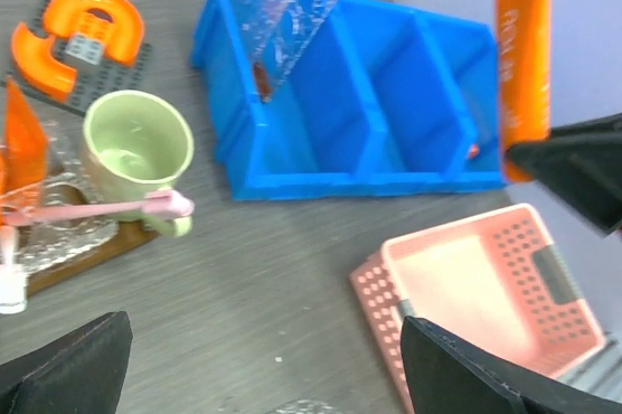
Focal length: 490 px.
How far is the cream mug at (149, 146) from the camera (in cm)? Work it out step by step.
Real span ≈ 9.0 cm
Edges: (82, 146), (192, 146)
Apparent span = 192 - 82 = 110 px
Distance from the camera = focal length * real span / apparent span = 490 * 9.0 / 110 = 40.1 cm
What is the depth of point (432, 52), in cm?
63.5
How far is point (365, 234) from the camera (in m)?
0.619
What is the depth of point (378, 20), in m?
0.637
